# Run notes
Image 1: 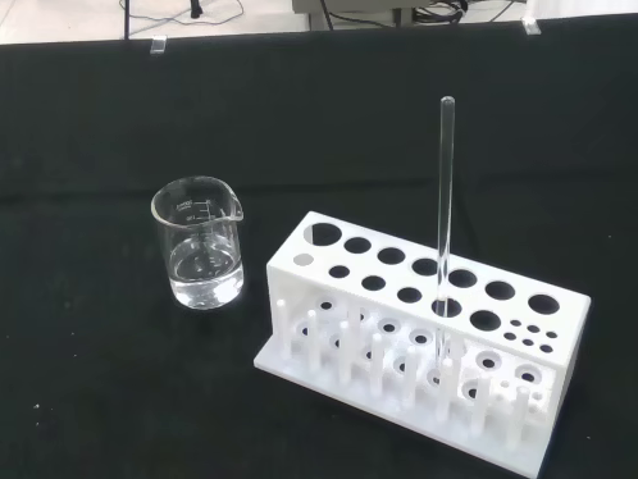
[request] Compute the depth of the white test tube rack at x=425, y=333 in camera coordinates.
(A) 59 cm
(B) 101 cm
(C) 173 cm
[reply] A
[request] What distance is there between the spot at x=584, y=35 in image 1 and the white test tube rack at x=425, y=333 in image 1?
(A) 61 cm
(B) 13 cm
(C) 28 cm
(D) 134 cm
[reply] A
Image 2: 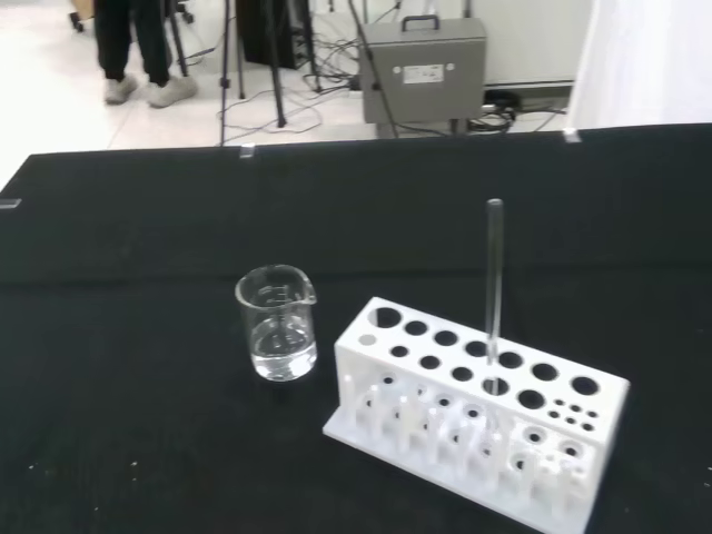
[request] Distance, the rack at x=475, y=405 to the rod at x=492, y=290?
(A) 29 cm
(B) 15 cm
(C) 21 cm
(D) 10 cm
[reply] D
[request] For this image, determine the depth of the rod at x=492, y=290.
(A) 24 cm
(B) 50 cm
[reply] B
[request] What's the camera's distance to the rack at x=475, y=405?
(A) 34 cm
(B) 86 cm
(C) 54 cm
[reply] C
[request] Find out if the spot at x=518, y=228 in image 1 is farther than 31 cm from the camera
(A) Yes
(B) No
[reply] A
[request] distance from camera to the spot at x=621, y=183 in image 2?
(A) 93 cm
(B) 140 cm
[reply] A
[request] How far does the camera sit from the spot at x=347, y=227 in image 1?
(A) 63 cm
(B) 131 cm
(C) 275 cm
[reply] A
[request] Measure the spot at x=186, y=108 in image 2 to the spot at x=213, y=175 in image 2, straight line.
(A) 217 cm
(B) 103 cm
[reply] A
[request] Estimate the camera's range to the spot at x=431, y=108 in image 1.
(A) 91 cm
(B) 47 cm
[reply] A
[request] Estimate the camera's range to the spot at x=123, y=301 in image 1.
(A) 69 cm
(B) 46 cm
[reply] A
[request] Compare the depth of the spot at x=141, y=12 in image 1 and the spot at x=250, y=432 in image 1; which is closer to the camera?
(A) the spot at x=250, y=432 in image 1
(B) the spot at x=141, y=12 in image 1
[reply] A
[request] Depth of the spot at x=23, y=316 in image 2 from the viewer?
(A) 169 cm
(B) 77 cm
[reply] B
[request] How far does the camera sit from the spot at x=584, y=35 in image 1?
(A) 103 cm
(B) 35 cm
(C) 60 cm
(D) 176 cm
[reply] A
